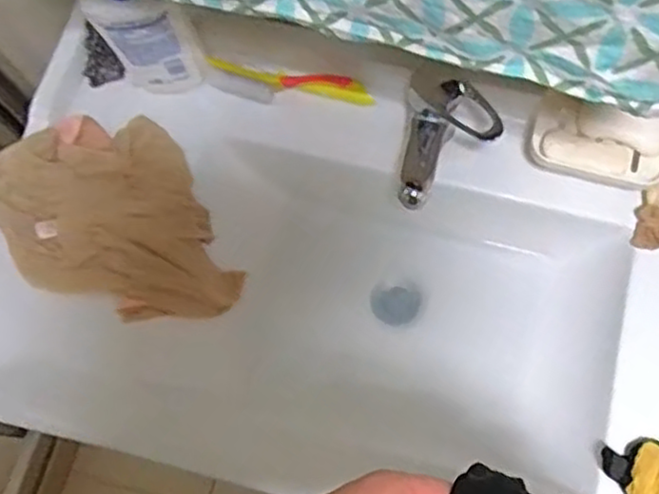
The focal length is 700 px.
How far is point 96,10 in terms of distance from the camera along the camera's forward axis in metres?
0.690

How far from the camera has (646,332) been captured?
0.677m

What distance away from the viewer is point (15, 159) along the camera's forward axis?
0.729 m

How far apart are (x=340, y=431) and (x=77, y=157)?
0.402 meters

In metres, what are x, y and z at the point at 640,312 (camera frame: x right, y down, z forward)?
(0.316, 0.066, 0.684)

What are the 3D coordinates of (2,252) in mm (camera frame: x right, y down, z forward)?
(-317, 6, 714)

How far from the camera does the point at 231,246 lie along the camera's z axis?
2.770ft

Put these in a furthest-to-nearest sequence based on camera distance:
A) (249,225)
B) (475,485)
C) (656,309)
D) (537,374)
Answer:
(249,225)
(537,374)
(656,309)
(475,485)

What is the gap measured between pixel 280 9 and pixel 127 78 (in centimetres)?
37.1

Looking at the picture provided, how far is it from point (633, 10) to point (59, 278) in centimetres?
57.9

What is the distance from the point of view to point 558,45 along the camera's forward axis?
403mm

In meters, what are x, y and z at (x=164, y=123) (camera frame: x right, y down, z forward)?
(-0.179, -0.135, 0.798)

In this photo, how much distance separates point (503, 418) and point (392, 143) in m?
0.335

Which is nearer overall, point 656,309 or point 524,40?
point 524,40

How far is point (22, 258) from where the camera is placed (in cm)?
72.0

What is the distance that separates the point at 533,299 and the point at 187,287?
0.383 meters

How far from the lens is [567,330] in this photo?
2.487ft

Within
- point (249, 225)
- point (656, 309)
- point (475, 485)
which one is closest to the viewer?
point (475, 485)

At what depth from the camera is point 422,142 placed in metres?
0.688

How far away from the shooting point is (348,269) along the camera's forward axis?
2.756ft

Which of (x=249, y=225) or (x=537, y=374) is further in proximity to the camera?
(x=249, y=225)

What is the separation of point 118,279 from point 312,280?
8.83 inches

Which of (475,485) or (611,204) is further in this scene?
(611,204)
